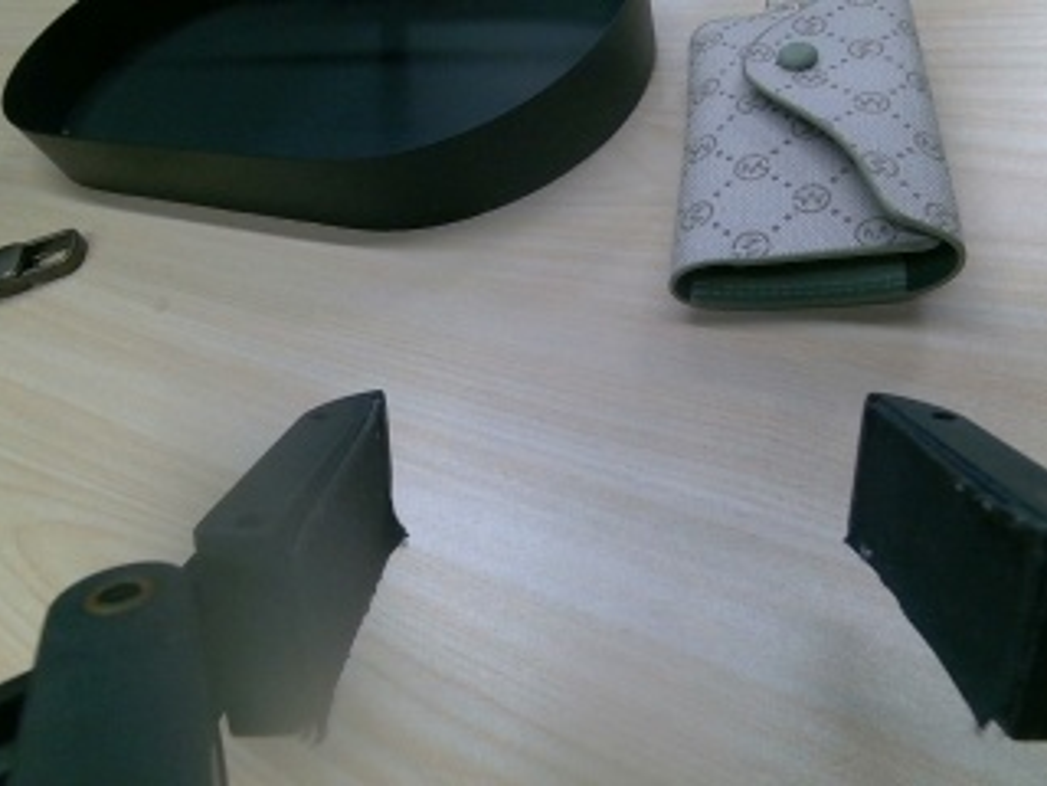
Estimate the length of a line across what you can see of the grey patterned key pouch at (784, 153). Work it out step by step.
Physical span ≈ 6.0 cm
Endpoints: (688, 153), (943, 153)
Span in pixels = 943 - 688 = 255 px
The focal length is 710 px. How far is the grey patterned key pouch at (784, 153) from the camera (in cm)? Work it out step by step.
Depth = focal length × physical span / span in pixels = 710 × 6.0 / 255 = 16.7 cm
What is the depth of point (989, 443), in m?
0.080
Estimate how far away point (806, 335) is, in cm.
17.0
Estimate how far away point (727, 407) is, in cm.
16.5
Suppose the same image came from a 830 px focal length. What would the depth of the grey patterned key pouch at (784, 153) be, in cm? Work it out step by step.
Depth = focal length × physical span / span in pixels = 830 × 6.0 / 255 = 19.5 cm
